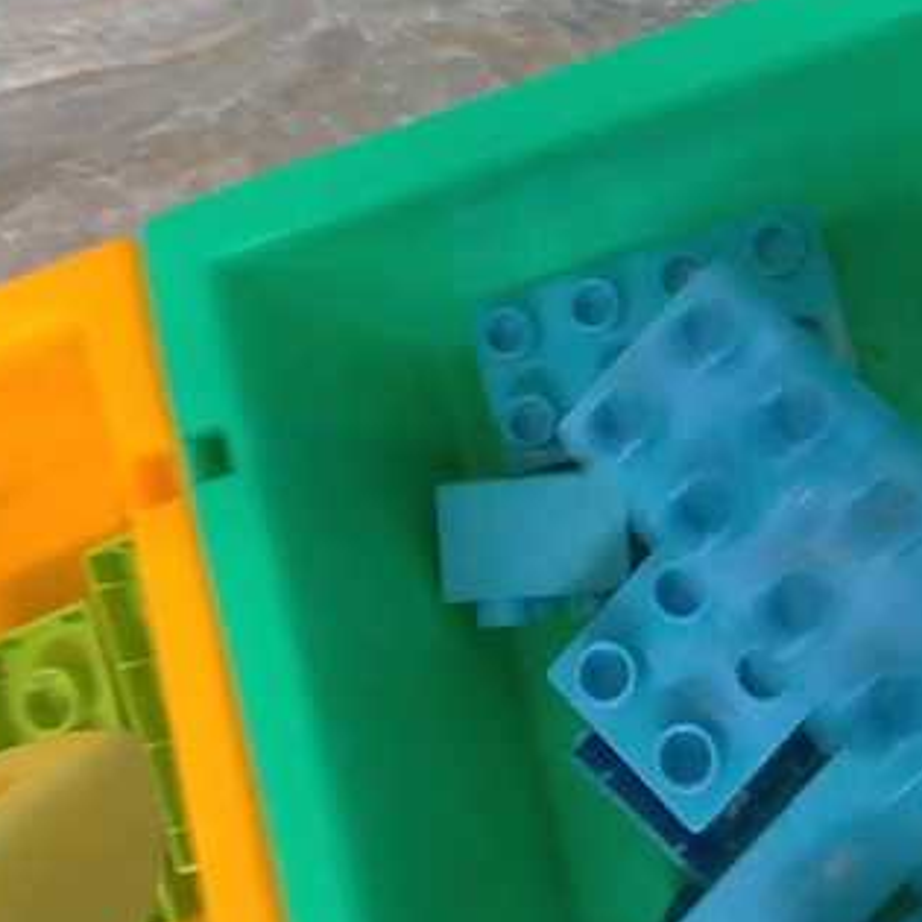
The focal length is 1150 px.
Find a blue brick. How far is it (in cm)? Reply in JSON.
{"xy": [873, 815], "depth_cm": 16.6}
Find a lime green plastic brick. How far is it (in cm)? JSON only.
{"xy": [106, 607], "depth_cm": 22.3}
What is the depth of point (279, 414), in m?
0.161
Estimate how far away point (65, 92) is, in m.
0.259
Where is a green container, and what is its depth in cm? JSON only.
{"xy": [472, 894], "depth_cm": 16.9}
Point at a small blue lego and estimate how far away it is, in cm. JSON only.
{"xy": [537, 548], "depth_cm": 18.1}
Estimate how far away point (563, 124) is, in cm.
14.6
